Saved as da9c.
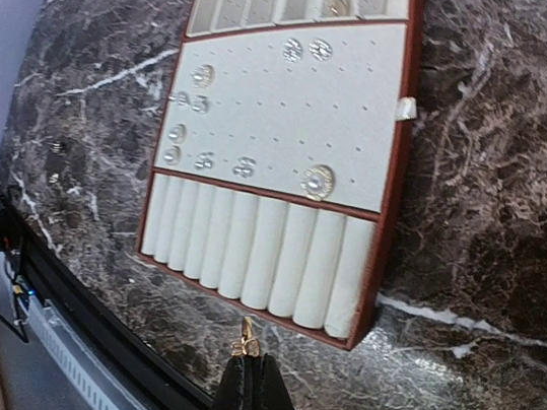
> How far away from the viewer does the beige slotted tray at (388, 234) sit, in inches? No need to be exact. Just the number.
6
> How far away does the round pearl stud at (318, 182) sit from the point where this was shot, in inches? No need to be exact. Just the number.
6
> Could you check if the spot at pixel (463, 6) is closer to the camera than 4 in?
No.
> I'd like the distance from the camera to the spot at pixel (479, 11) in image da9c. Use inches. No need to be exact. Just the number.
5
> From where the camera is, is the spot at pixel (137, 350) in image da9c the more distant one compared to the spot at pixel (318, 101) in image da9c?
Yes.
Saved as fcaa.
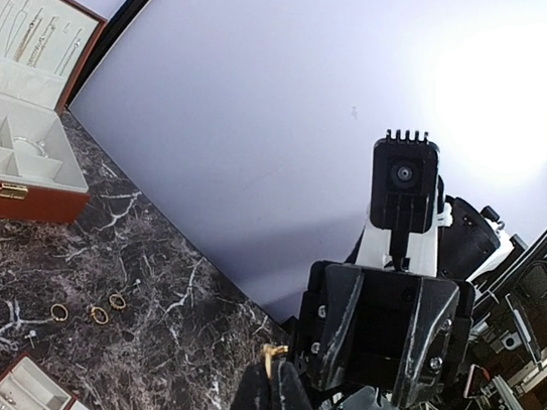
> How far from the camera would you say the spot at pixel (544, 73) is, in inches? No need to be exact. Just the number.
22
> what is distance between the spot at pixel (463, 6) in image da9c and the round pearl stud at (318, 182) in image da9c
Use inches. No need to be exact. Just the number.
5
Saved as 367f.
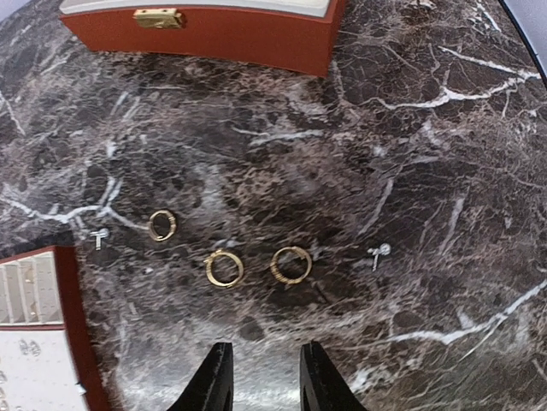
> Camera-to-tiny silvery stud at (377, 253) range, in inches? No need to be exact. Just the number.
7
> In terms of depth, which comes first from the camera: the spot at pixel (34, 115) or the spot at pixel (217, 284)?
spot at pixel (217, 284)
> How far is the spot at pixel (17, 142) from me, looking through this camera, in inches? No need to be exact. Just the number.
9
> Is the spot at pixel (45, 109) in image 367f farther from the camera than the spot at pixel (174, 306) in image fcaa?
No.
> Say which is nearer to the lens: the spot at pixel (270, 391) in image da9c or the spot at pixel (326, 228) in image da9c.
spot at pixel (270, 391) in image da9c
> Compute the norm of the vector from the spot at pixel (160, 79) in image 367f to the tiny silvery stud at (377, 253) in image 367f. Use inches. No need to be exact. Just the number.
8
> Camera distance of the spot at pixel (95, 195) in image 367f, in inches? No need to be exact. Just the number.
8
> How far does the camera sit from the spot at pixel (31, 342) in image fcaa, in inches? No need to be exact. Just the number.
10
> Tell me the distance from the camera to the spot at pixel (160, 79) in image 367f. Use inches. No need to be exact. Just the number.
8
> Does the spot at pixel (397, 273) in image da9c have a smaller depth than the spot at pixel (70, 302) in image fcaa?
Yes.
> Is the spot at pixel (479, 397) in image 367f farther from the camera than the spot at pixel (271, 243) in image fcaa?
No.
